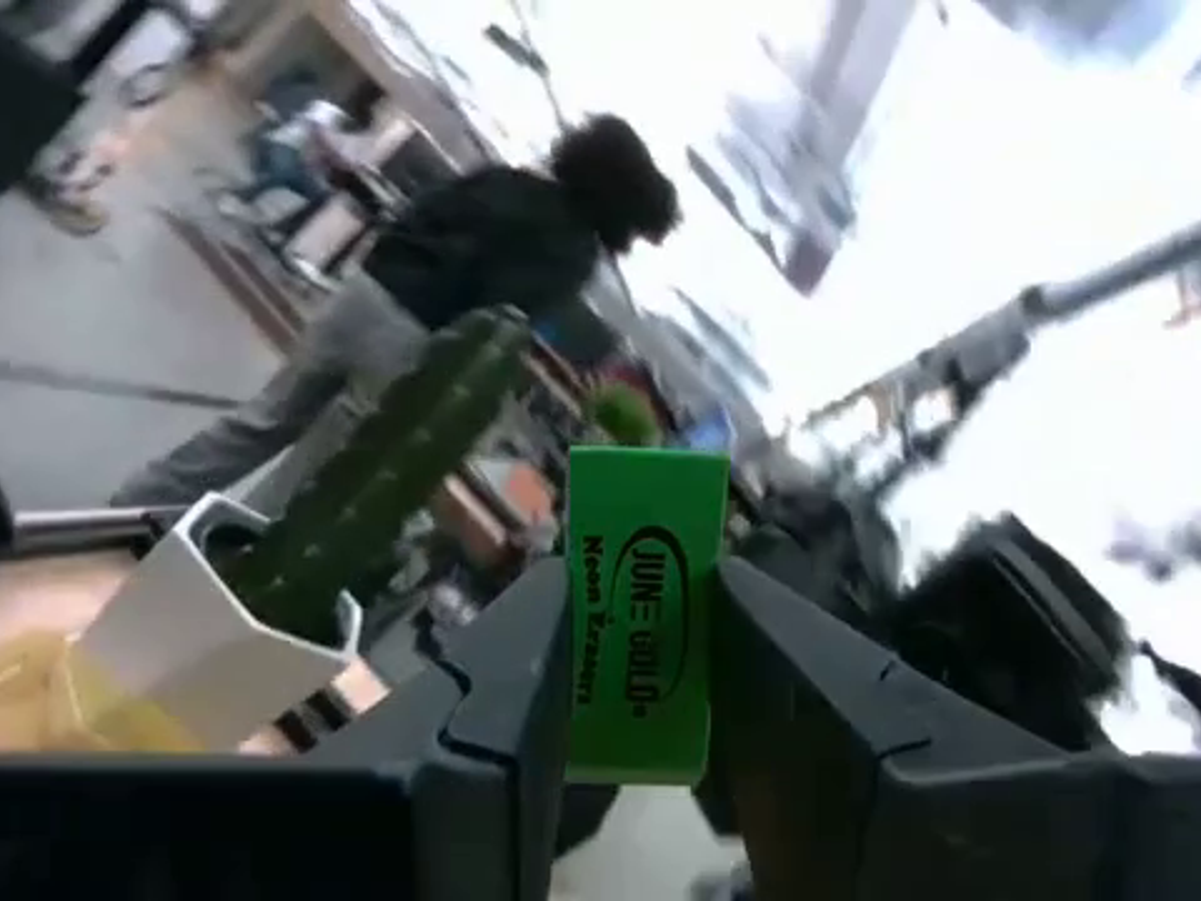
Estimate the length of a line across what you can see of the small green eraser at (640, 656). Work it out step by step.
True size ≈ 4.2 cm
Endpoints: (635, 782), (650, 449)
Size in the image = √((650 − 635)² + (782 − 449)²) = 333 px
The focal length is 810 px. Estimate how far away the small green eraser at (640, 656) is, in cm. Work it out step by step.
Distance from the camera = focal length × true size ÷ size in the image = 810 × 4.2 ÷ 333 = 10.2 cm
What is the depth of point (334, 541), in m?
0.484
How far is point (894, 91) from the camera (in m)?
3.318
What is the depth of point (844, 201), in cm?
403.8
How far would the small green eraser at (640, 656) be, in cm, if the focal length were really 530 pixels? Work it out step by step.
Distance from the camera = focal length × true size ÷ size in the image = 530 × 4.2 ÷ 333 = 6.7 cm
